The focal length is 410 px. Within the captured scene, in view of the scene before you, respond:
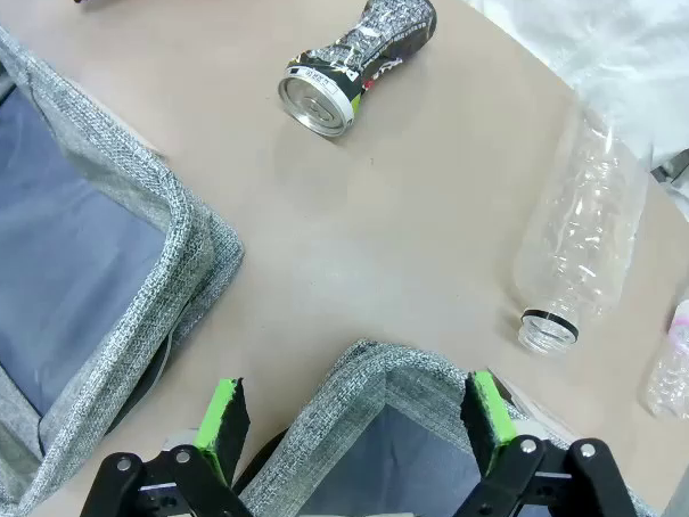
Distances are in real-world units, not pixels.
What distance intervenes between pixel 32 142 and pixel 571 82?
1.581 feet

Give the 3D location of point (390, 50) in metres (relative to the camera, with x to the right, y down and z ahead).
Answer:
(0.031, -0.145, 0.260)

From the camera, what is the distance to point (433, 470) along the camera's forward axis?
24.9cm

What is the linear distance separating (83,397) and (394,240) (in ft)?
0.69

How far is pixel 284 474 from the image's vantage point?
163 millimetres

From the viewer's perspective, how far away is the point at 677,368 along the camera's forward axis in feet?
0.92

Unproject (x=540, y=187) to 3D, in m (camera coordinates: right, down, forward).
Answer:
(0.157, -0.058, 0.302)

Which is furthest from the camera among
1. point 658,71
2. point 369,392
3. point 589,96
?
point 589,96

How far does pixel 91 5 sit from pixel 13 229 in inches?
8.60

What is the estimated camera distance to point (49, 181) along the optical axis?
0.812 ft

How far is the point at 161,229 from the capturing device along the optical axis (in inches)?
10.05

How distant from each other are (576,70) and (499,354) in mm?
288

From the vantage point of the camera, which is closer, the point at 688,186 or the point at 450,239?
the point at 450,239

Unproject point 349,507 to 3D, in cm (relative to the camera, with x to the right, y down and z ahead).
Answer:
(0.3, 16.5, 23.9)

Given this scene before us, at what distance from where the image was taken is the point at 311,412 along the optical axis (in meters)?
0.17

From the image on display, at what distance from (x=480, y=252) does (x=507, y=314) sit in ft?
0.16

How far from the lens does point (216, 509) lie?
0.07m

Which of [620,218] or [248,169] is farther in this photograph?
[620,218]

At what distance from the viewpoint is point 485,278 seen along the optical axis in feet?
0.93

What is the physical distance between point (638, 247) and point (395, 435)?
27.5cm

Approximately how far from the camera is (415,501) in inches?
9.63

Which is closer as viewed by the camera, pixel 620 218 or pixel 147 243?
pixel 147 243

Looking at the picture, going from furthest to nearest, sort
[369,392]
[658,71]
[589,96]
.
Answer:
1. [589,96]
2. [658,71]
3. [369,392]
